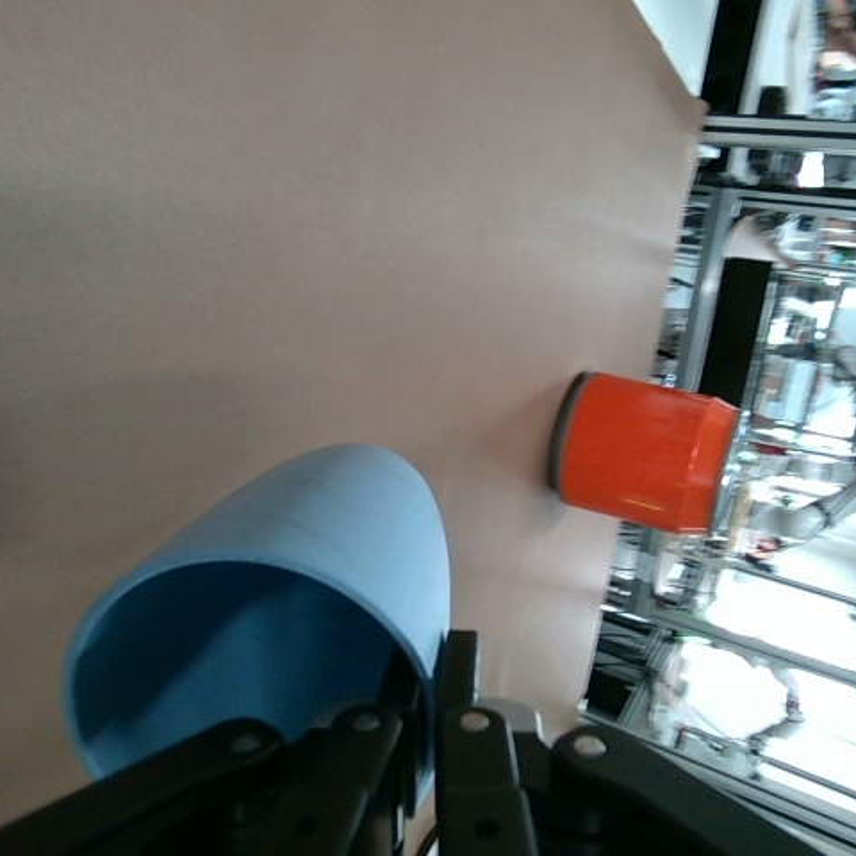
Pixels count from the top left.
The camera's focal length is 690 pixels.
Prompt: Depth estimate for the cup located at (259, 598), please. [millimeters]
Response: Roughly 208 mm from the viewpoint.

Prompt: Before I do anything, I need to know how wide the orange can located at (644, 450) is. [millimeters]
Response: I'd say 203 mm.

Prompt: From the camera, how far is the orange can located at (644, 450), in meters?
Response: Looks like 0.804 m.

